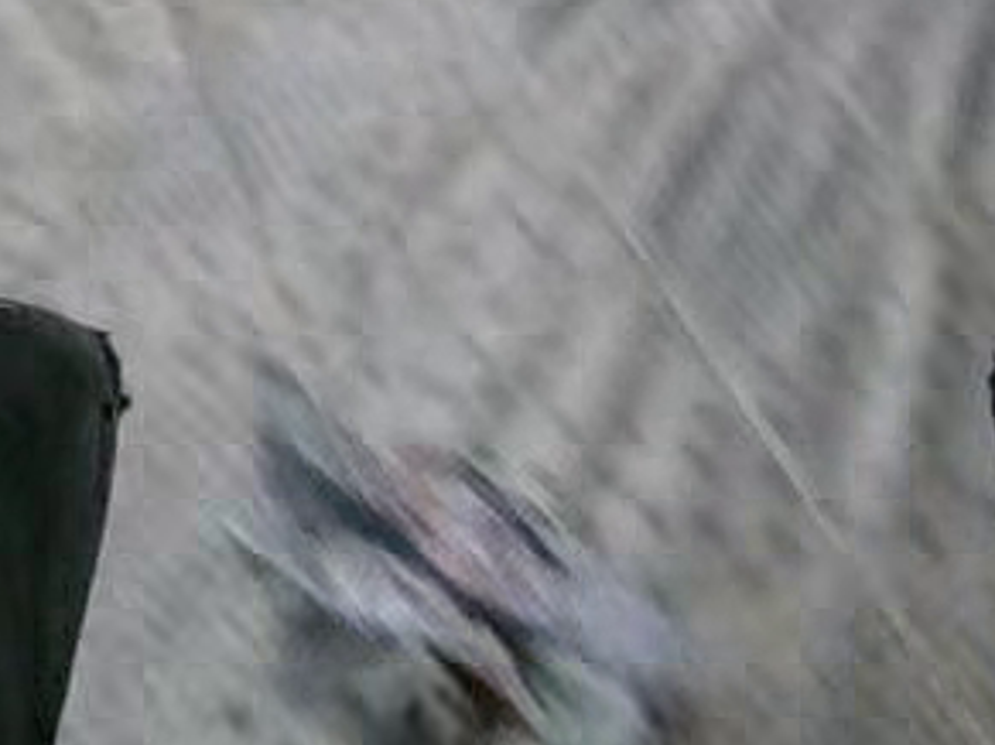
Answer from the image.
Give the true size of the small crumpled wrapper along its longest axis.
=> about 103mm
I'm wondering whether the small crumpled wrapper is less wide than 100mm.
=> yes
